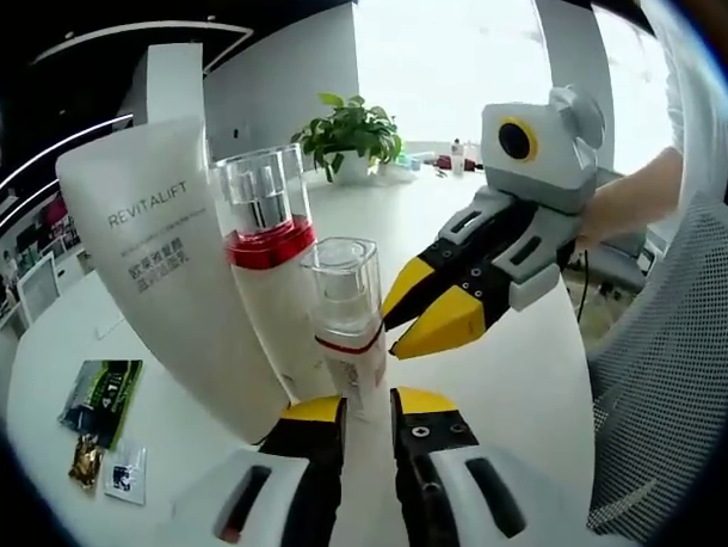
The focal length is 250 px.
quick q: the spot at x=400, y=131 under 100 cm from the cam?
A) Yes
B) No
B)
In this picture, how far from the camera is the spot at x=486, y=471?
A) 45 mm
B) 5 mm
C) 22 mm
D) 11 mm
A)
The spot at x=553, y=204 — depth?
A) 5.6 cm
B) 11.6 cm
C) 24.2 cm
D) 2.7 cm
B)
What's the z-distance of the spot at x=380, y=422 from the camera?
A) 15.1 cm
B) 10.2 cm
A)
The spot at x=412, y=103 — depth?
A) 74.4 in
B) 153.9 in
A)
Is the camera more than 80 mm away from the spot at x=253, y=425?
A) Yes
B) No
A)
